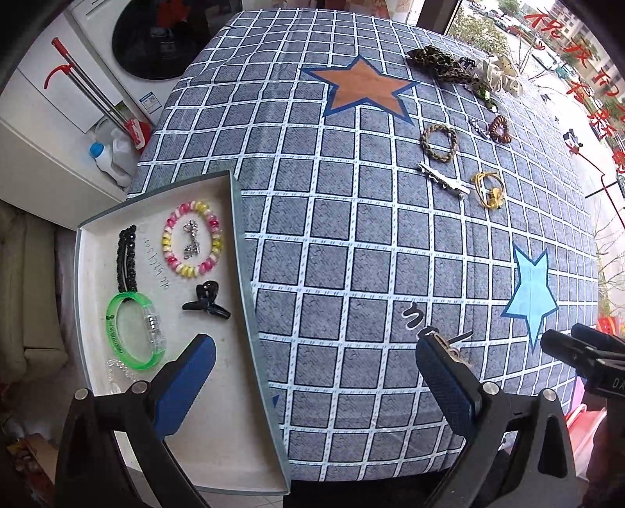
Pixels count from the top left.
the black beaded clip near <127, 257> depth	20 cm
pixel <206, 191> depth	21 cm
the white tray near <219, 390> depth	19 cm
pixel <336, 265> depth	21 cm
